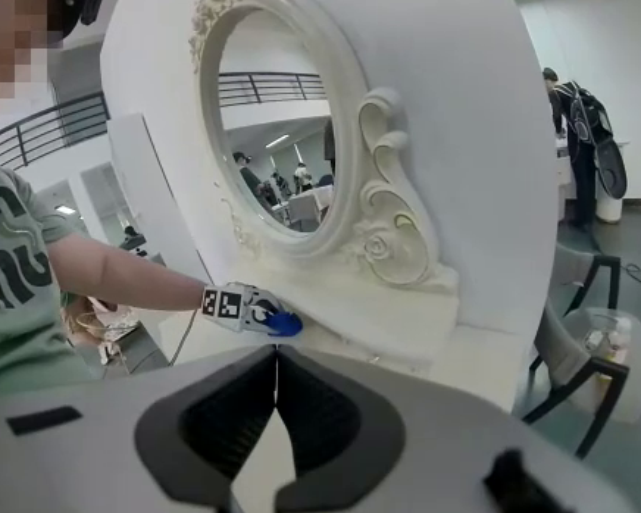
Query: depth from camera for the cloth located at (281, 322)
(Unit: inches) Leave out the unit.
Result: 20.1
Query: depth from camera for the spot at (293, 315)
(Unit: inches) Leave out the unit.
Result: 20.8
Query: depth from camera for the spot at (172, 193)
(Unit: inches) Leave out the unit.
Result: 51.0
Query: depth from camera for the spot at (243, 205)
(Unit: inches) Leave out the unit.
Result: 26.0
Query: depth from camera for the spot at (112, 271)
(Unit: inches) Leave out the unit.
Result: 12.6
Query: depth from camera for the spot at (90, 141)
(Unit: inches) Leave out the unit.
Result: 77.4
